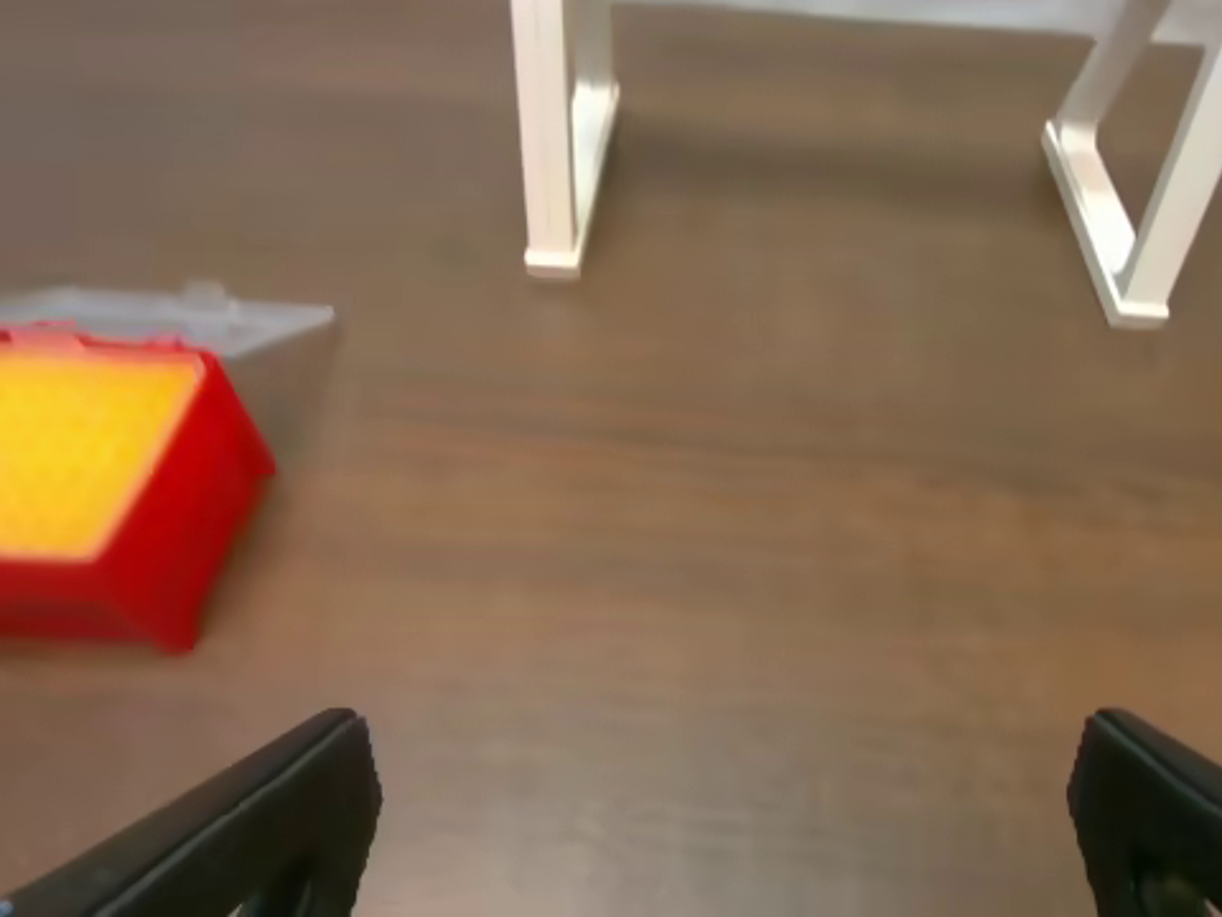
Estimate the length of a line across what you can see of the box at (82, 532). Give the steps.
Physical size ≈ 9.8 cm
Opposite edges: (73, 637), (99, 340)
Apparent size = √((99 − 73)² + (637 − 340)²) = 298 px
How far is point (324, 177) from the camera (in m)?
0.442
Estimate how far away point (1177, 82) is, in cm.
56.5
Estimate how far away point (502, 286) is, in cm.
39.7
